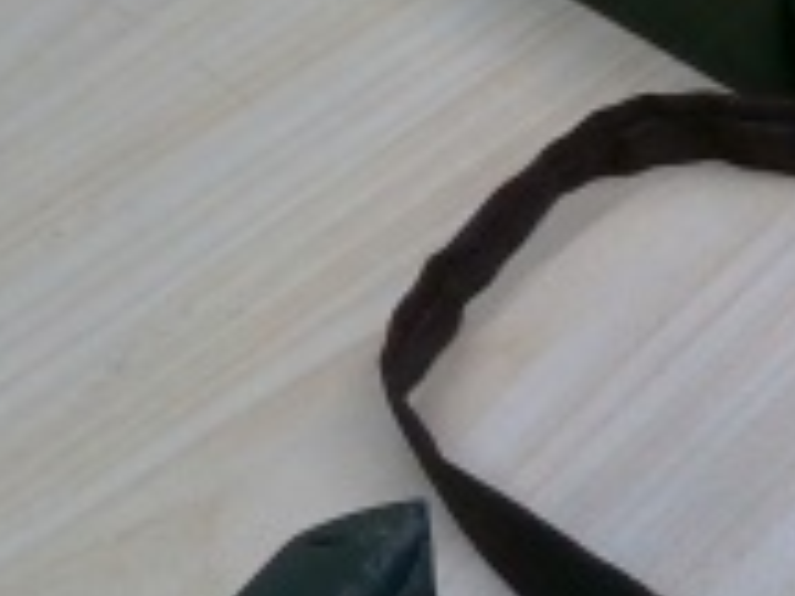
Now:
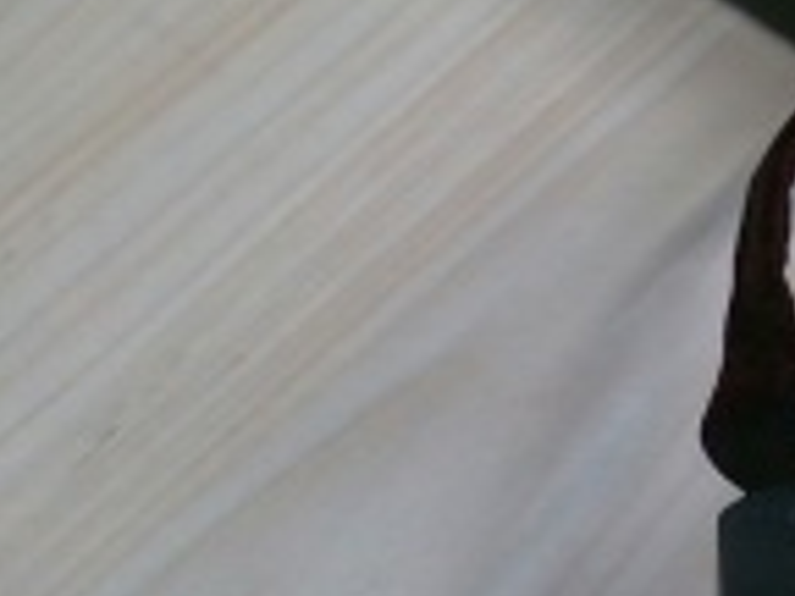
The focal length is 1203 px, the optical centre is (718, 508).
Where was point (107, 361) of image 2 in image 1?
[128, 311]
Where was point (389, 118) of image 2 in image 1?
[390, 138]
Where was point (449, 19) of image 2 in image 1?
[449, 68]
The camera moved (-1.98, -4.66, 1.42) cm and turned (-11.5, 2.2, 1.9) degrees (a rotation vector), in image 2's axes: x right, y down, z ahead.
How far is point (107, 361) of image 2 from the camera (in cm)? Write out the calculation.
Match in image 1: (128, 311)
Lens distortion: small
Without the rotation = (128, 311) rotated by (11.5, -2.2, -1.9) degrees = (24, 67)
Shift in y = 67 − 361 = -294 px
Pixels from centre = 67 − 508 = -441 px
Depth = (focal length × move down − pixels from centre × move ahead) ÷ shift = (1203 × (-4.66) − (-441) × 1.42) ÷ (-294) = (-5605.98 − (-626.22)) ÷ (-294) = -4979.76 ÷ (-294) = 16.9 cm
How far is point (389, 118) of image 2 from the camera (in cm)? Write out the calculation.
Match in image 1: (390, 138)
Lens distortion: small
Without the rotation = (390, 138) rotated by (11.5, -2.2, -1.9) degrees = (291, -141)
Shift in y = -141 − 118 = -259 px
Pixels from centre = -141 − 508 = -649 px
Depth = (focal length × move down − pixels from centre × move ahead) ÷ shift = (1203 × (-4.66) − (-649) × 1.42) ÷ (-259) = (-5605.98 − (-921.58)) ÷ (-259) = -4684.4 ÷ (-259) = 18.1 cm
